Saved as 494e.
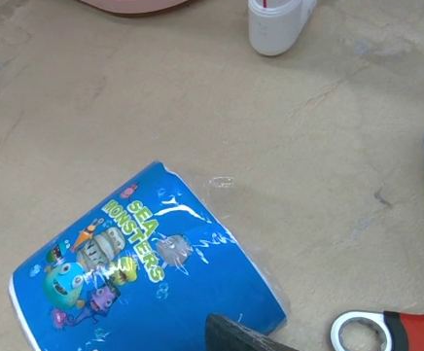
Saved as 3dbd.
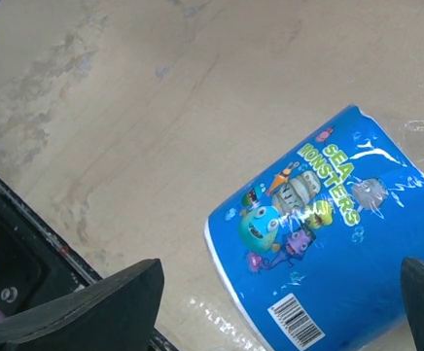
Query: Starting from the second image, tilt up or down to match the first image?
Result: up
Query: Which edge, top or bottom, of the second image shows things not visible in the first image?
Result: bottom
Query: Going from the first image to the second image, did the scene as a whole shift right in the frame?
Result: yes
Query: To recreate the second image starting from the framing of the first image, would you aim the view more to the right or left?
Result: left
